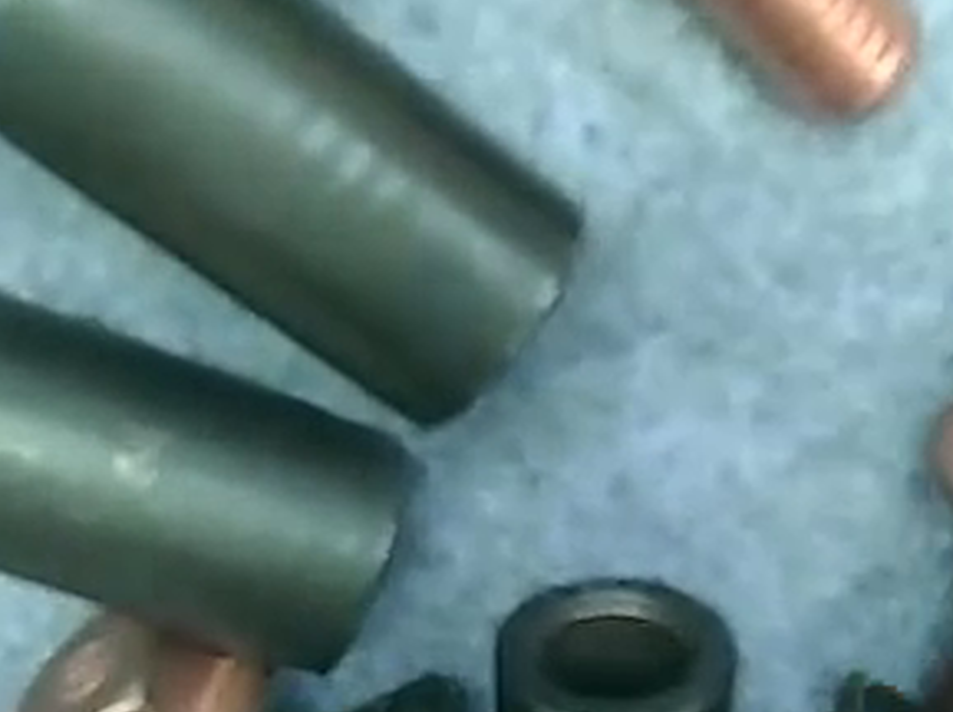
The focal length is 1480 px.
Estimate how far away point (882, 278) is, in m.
0.103
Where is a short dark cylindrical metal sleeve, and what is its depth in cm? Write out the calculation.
Pixel: (150, 54)
Endpoints: (188, 259), (358, 33)
Size in the image = sqrt((358 - 188)**2 + (259 - 33)**2) = 283 px
Actual size ~ 1.6 cm
Depth = focal length * actual size / size in the image = 1480 * 1.6 / 283 = 8.4 cm
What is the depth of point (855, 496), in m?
0.112
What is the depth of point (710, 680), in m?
0.107
